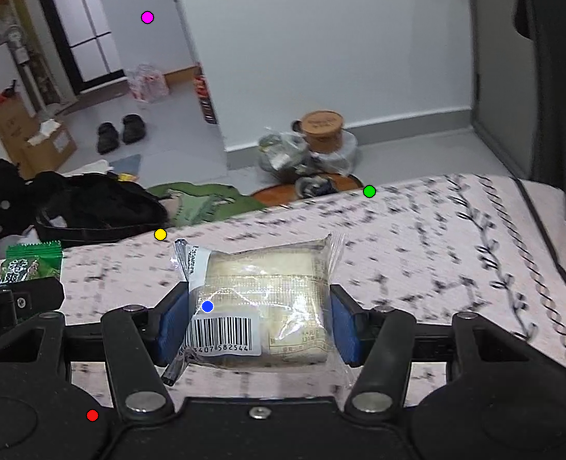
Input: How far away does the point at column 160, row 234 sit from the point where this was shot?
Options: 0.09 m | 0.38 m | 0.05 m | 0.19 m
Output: 0.38 m
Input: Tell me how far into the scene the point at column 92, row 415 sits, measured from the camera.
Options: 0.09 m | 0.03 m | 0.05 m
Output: 0.05 m
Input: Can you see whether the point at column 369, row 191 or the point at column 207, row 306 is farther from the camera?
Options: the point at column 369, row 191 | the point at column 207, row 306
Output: the point at column 369, row 191
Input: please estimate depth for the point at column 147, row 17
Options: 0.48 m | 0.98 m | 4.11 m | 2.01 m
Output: 2.01 m
